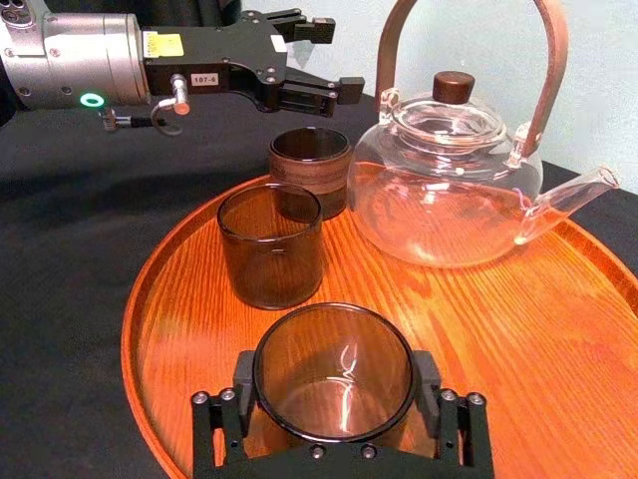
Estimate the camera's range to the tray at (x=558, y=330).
24 centimeters
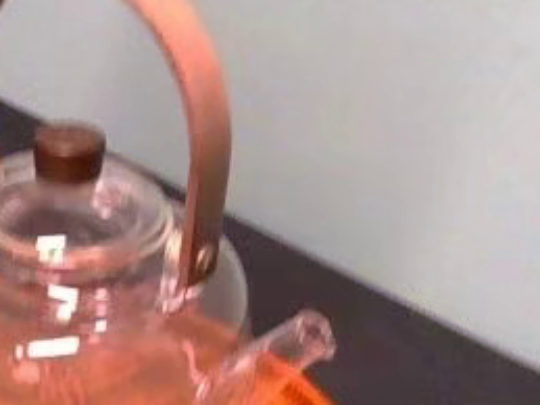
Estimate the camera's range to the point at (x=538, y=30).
40 centimeters
